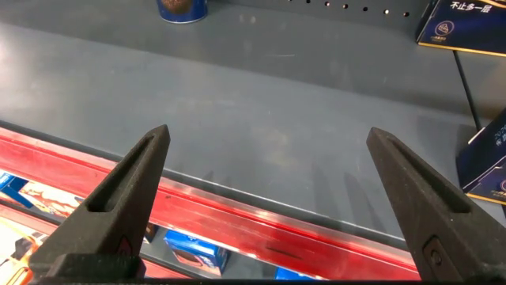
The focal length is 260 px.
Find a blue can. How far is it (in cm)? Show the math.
Location: (175, 12)
Opposite edges: (160, 11), (206, 11)
Size in the image = 206 − 160 = 46 px
Actual size ≈ 5.6 cm
Distance from the camera = focal length × actual size / size in the image = 260 × 5.6 / 46 = 31.7 cm
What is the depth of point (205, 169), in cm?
19.2
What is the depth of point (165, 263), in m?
0.528
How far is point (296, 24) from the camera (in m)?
0.311
